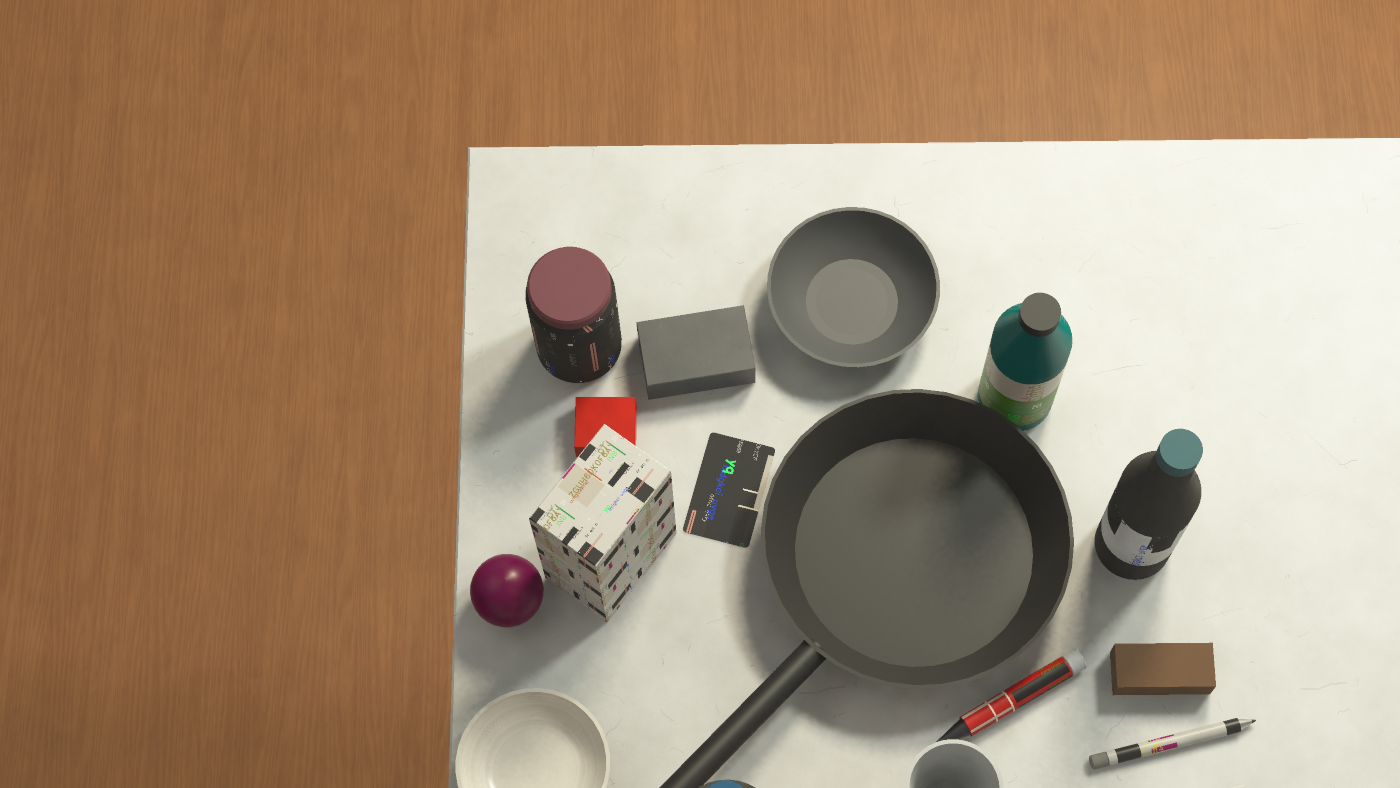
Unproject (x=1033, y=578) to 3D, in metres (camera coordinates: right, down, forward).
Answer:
(0.259, 0.143, 1.937)

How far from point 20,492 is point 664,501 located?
130.2 cm

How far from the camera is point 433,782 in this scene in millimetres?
2783

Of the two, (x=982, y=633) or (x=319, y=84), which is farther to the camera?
(x=319, y=84)

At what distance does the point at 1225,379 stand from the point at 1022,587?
9.56 inches

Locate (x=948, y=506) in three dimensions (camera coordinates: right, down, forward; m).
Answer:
(0.196, 0.089, 1.962)

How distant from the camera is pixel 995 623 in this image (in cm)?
193.0

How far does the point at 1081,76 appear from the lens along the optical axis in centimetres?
306.8

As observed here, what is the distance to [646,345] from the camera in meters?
1.982

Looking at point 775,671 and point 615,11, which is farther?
point 615,11

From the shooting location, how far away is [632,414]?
1.972 metres

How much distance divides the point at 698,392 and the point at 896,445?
6.47 inches

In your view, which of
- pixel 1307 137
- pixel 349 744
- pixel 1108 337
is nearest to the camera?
pixel 1108 337

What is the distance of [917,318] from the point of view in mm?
1999

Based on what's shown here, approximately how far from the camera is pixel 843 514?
196.2 centimetres

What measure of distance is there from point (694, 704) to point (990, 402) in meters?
0.331

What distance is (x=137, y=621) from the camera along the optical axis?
2852 mm
